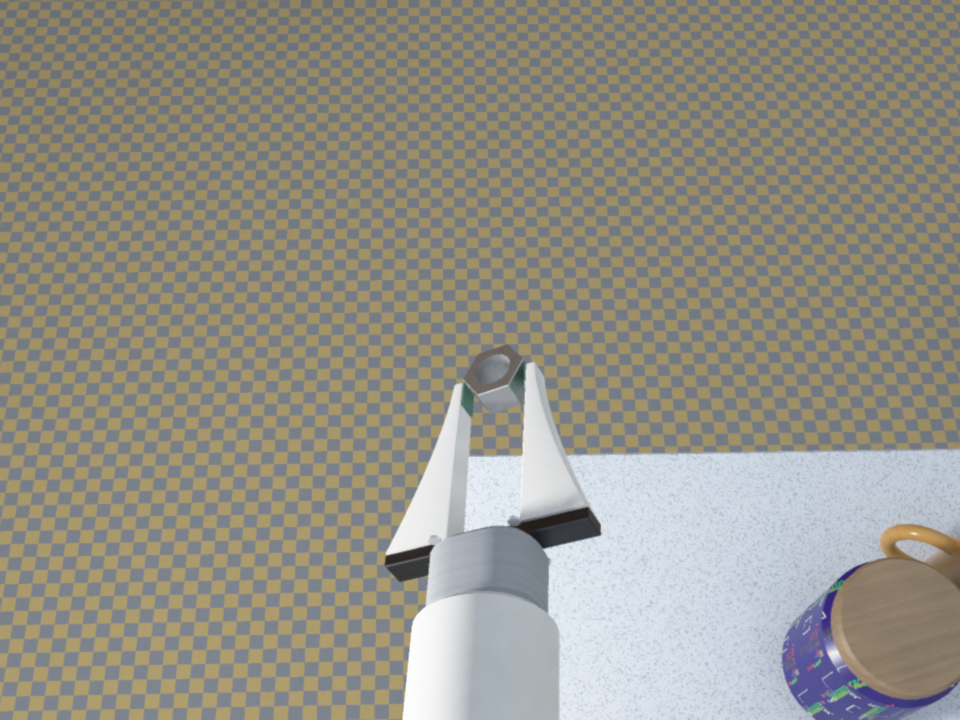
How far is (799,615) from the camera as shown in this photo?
2.493ft

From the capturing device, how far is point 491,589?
16.88 inches

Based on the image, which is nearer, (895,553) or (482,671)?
(482,671)

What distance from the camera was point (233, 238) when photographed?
5.737 ft

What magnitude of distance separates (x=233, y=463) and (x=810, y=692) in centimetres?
102.8

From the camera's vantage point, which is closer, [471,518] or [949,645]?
[949,645]

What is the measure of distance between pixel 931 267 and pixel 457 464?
142.7cm

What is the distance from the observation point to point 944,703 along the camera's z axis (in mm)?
754

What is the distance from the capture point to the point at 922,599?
662mm

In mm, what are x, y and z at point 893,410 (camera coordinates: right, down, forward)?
(572, 70, 1644)

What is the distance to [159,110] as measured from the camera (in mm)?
1847

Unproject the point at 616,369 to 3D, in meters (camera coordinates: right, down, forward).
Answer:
(0.191, 0.013, 1.665)

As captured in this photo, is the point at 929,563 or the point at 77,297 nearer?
the point at 929,563

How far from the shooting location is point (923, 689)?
641mm

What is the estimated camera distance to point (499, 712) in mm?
390

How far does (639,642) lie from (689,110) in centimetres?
125.6

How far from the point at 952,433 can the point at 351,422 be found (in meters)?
0.825
